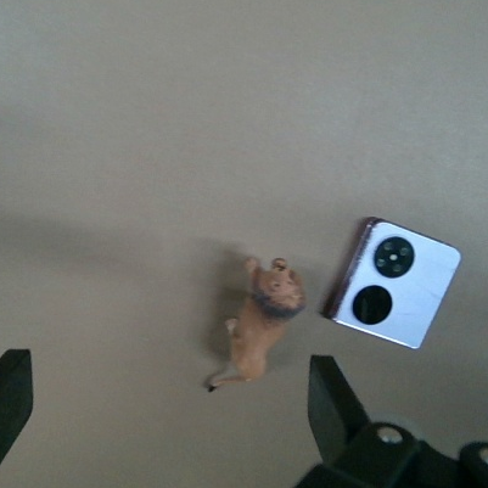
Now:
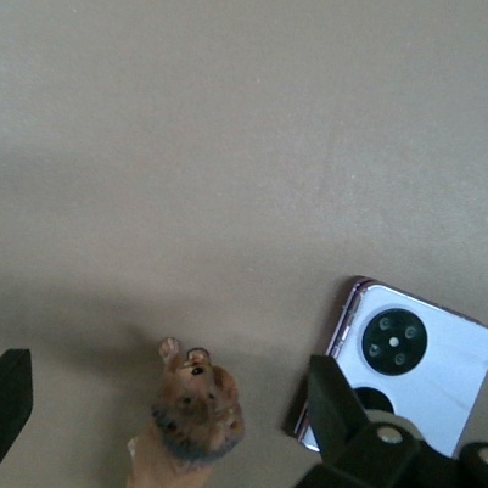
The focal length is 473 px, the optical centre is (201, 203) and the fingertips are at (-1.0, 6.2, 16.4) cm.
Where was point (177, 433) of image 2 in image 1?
[271, 301]
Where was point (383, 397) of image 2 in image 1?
[386, 292]
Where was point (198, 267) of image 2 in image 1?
[266, 214]
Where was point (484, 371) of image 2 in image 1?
[451, 275]
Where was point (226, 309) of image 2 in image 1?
[283, 240]
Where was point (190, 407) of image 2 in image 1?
[278, 288]
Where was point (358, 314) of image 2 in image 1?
[371, 241]
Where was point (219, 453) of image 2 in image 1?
[294, 312]
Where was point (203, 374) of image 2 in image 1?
[285, 270]
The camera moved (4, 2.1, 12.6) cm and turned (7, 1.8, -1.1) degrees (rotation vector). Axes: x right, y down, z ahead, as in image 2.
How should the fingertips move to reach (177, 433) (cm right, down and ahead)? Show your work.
Same point in image 1: (271, 301)
Lens distortion: small
With the camera's turn undone = (271, 301) rotated by (-7, -1.8, 1.1) degrees = (255, 364)
Parallax in x = 255 - 177 = 78 px
Pixels from centre = 255 - 201 = 54 px
Depth = (focal length · move right - pixels from centre · move ahead) / parallax = (473 · 4 - 54 · 12.6) / 78 = (1892 - 680.4) / 78 = 1211.6 / 78 = 15.5 cm
Right of the camera = (x - centre x) · depth / focal length = (177 - 201) · 15.5 / 473 = -0.8 cm
Down from the camera = (y - centre y) · depth / focal length = (433 - 203) · 15.5 / 473 = 7.5 cm
Offset = (right, down, depth) - fingertips = (-0.8, 7.5, 15.5) - (-1.0, 6.2, 16.4) = (0.2, 1.3, -0.9) cm
Is that point where the fingertips would close? maybe
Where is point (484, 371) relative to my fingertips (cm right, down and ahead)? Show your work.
Same point in image 1: (451, 275)
Lens distortion: small
With the camera's turn undone = (451, 275) rotated by (-7, -1.8, 1.1) degrees = (437, 339)
Parallax in x = 437 - 484 = -47 px
Pixels from centre = 437 - 201 = 236 px
Depth = (focal length · move right - pixels from centre · move ahead) / parallax = (473 · 4 - 236 · 12.6) / (-47) = (1892 - 2973.6) / (-47) = -1081.6 / (-47) = 23.0 cm
Right of the camera ≈ 14.0 cm
Down from the camera ≈ 8.3 cm
Offset = (right, down, depth) - fingertips = (14.0, 8.3, 23.0) - (-1.0, 6.2, 16.4) = (15.0, 2.1, 6.6) cm
Is that point where the fingertips would close? no
